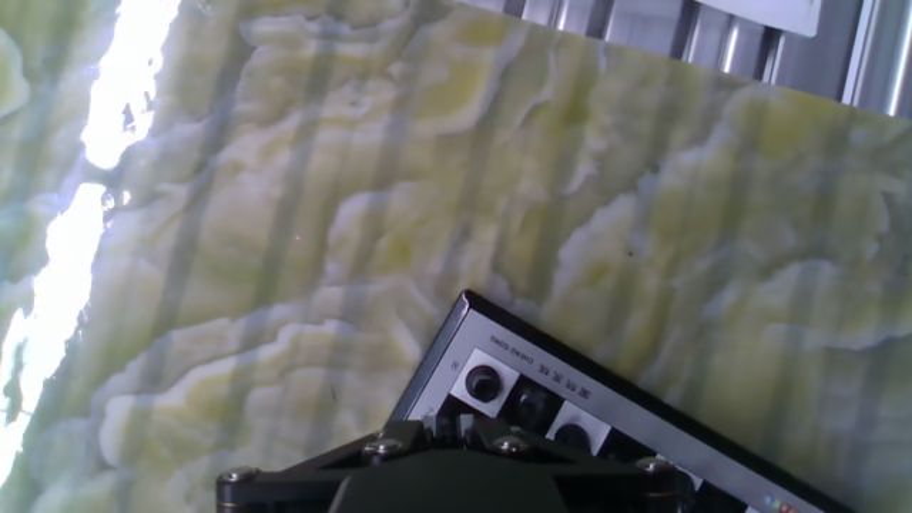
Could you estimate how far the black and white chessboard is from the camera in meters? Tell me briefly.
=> Looking through the camera, the black and white chessboard is about 0.276 m away.
